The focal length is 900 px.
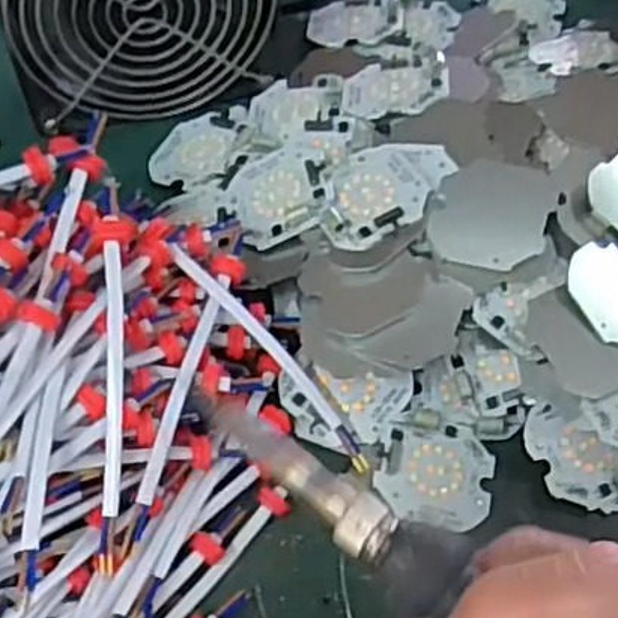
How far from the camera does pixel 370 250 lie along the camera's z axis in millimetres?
372

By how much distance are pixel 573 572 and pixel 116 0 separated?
31.9 cm

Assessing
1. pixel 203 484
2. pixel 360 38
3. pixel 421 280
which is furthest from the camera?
pixel 360 38

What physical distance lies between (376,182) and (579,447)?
5.41 inches

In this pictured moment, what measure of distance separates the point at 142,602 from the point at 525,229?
20.6 centimetres

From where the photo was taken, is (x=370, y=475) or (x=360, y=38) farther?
(x=360, y=38)

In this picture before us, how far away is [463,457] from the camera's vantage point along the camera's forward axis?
1.167 feet

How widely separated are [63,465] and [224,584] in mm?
74

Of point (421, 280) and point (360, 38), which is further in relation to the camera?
point (360, 38)

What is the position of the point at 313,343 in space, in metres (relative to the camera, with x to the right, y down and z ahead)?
(0.002, 0.015, 0.365)

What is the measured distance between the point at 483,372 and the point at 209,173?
0.508 ft

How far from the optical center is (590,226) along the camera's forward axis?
0.375 metres

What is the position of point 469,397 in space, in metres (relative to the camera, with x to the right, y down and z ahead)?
(0.067, 0.038, 0.371)

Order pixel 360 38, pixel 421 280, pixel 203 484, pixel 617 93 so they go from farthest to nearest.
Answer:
pixel 360 38 > pixel 617 93 > pixel 421 280 > pixel 203 484

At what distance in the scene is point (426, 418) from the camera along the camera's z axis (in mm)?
359

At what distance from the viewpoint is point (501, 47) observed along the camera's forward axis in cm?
46.2

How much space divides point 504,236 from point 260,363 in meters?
0.109

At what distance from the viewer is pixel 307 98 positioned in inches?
17.57

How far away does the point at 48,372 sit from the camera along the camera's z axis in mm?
317

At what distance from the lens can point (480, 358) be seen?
14.75 inches

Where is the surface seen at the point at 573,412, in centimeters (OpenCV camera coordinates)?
(10.5, 4.2, 35.2)

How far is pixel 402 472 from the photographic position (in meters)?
0.347
